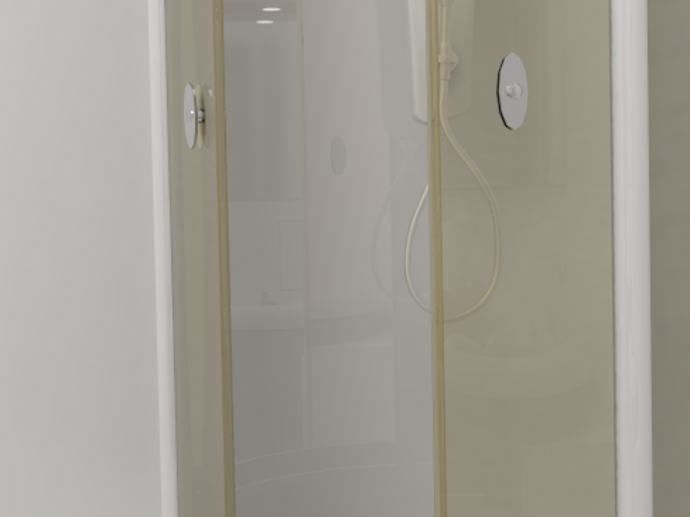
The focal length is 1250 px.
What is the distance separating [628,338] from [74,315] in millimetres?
1248

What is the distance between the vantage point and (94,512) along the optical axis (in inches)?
102

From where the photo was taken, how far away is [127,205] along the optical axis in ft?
8.52

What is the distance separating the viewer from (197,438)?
7.01 feet

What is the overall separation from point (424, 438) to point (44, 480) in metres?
0.80

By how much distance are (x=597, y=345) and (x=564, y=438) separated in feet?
0.47

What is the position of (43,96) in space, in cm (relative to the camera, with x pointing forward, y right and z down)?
(256, -62, -33)

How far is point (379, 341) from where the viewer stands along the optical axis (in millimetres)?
2657

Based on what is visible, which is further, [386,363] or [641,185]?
[386,363]

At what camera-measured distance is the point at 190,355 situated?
2.15 meters

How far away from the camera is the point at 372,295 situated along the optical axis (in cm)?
265

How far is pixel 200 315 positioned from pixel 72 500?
71 centimetres

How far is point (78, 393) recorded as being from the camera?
2.59 m

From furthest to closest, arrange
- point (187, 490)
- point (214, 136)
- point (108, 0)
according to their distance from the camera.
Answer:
1. point (108, 0)
2. point (187, 490)
3. point (214, 136)

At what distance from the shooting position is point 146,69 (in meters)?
2.59

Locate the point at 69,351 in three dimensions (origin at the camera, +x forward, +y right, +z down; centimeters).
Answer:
(259, -57, 19)

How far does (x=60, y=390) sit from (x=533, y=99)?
1.27 meters

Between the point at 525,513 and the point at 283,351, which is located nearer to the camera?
the point at 525,513

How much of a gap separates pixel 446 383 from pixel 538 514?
23 cm

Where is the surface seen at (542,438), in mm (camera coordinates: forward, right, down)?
(1808, 285, 261)

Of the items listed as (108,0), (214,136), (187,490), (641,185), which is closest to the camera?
(641,185)

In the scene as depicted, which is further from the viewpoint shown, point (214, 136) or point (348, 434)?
point (348, 434)

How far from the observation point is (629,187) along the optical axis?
1785mm
